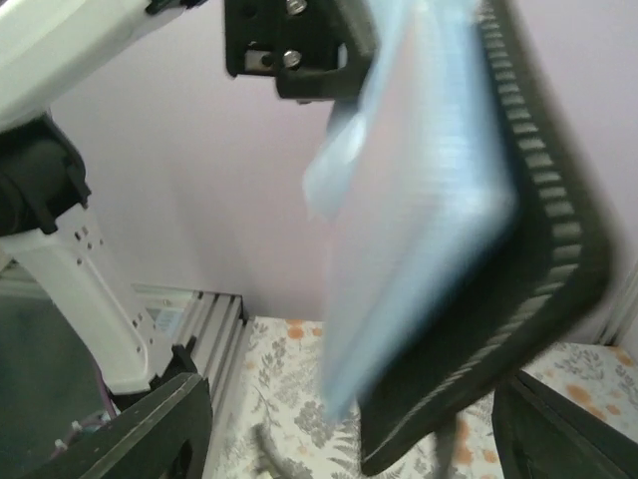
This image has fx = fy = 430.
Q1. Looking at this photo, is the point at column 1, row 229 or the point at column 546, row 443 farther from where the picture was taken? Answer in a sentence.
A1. Of the point at column 1, row 229 and the point at column 546, row 443, the more distant from the viewpoint is the point at column 1, row 229.

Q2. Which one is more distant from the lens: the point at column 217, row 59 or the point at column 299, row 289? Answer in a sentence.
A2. Between the point at column 299, row 289 and the point at column 217, row 59, the one that lies farther from the camera is the point at column 299, row 289.

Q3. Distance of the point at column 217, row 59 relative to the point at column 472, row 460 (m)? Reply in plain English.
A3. Straight-line distance, the point at column 472, row 460 to the point at column 217, row 59: 0.655 m.

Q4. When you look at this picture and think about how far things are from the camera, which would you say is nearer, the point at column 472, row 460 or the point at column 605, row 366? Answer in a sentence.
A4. Of the point at column 472, row 460 and the point at column 605, row 366, the shallower in depth is the point at column 472, row 460.

